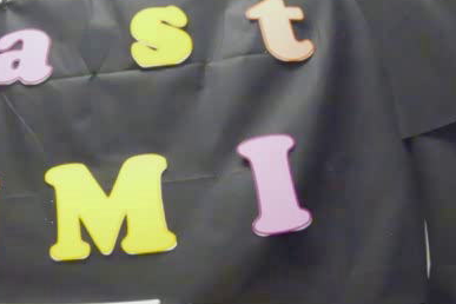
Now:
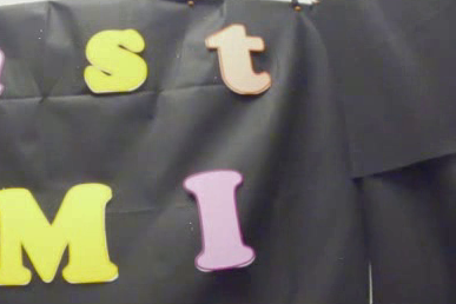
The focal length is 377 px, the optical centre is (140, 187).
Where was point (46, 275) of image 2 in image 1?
[105, 247]
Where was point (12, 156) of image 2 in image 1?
[66, 133]
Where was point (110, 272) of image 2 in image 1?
[168, 241]
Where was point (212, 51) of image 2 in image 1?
[253, 22]
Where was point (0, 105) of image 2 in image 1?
[51, 85]
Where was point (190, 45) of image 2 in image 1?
[231, 17]
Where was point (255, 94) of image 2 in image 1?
[299, 61]
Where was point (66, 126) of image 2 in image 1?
[117, 101]
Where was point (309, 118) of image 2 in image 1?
[354, 82]
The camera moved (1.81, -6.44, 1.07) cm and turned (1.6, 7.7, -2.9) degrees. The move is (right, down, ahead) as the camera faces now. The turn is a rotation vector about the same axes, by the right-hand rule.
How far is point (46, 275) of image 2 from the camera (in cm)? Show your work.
In image 1: (105, 247)
Lens distortion: too large to triangulate
Depth by eye ≈ 97.7 cm
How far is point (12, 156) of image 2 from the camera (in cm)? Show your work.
In image 1: (66, 133)
Lens distortion: too large to triangulate
Depth by eye ≈ 103.5 cm
